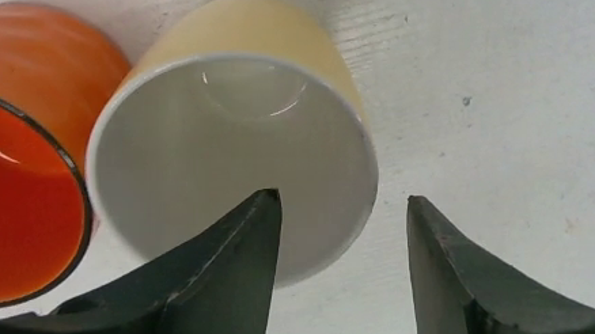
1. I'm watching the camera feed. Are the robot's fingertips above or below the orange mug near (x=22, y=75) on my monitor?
Below.
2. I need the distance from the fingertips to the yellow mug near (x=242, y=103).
0.115 m.
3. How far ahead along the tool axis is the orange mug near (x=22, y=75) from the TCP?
0.037 m.
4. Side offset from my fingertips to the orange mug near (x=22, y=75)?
0.099 m left.
